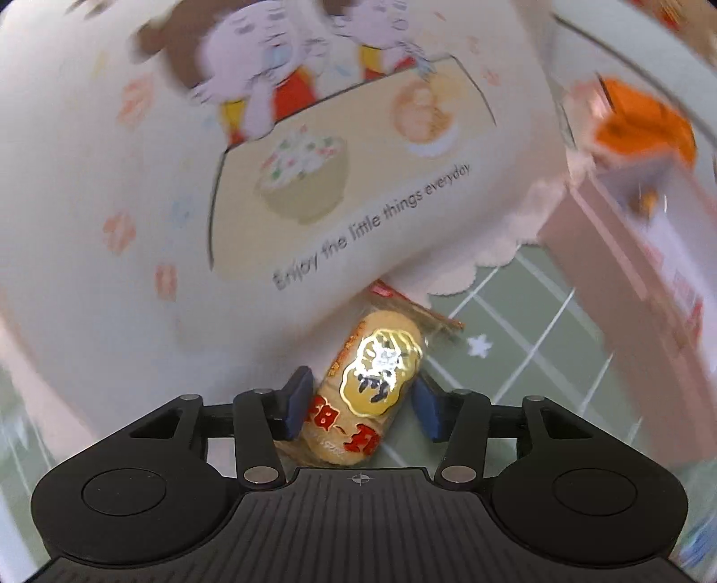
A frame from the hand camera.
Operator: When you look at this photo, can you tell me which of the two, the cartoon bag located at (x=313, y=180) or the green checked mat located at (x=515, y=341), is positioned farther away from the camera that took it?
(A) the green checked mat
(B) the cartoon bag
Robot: A
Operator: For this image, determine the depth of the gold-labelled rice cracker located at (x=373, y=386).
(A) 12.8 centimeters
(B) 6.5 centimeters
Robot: A
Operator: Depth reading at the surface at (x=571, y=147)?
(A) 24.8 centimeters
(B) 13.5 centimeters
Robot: A
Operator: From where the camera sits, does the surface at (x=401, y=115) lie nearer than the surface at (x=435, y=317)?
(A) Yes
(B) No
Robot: A
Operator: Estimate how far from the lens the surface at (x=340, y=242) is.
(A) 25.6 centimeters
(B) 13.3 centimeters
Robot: B
